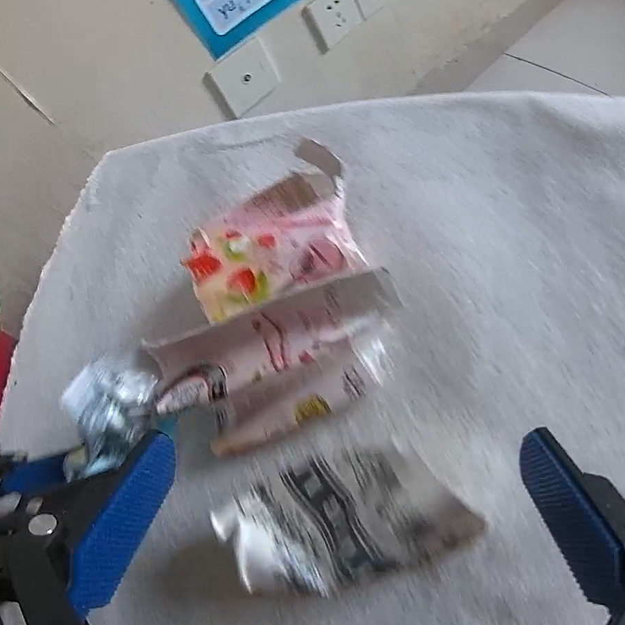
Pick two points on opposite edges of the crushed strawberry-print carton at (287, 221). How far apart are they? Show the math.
Physical span ≈ 7.7 cm
Edges: (187, 257), (344, 201)
Span in pixels = √((344 − 187)² + (257 − 201)²) = 167 px
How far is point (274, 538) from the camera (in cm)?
12.6
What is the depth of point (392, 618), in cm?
13.8
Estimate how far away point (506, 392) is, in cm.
16.1
